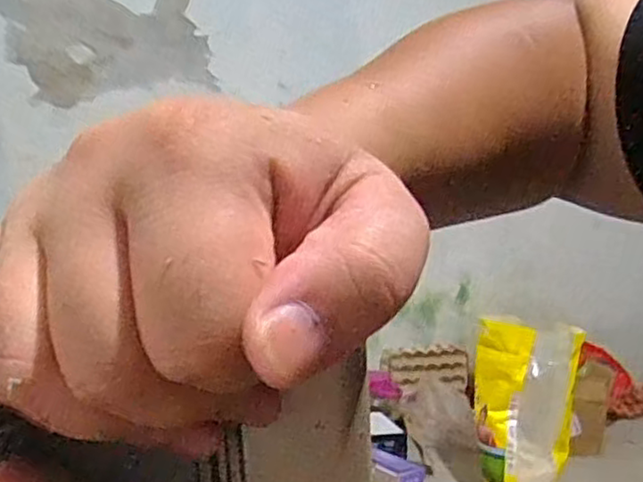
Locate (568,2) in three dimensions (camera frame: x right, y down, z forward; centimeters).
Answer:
(11.7, -11.1, 34.4)

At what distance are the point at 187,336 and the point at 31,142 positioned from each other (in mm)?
2290

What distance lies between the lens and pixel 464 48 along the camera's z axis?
306 mm

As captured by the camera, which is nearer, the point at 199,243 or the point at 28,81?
the point at 199,243

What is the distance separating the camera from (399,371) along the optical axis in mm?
2423

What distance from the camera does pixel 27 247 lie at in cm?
15.3

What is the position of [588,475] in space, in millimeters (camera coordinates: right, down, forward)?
(795, 696, 1964)

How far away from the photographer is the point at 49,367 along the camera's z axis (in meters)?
0.142

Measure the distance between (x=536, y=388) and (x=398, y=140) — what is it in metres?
1.706

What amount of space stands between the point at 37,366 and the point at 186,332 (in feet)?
0.120

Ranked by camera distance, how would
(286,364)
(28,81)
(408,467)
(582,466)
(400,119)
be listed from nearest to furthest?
(286,364) → (400,119) → (408,467) → (582,466) → (28,81)

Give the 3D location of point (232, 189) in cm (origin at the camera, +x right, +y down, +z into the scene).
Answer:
(-1.8, -1.0, 14.3)

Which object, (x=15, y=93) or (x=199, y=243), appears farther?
(x=15, y=93)

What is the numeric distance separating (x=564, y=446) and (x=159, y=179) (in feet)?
6.190

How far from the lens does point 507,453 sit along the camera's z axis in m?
1.780

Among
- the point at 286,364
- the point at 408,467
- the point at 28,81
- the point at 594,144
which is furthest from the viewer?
the point at 28,81

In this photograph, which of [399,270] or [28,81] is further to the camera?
[28,81]

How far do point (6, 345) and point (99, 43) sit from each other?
2327mm

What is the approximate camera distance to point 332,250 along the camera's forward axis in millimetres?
135

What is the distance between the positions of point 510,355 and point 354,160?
174.6 centimetres

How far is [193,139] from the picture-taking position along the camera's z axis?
14.3 centimetres

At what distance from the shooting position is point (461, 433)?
2.261m

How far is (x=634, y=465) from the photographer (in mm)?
2068
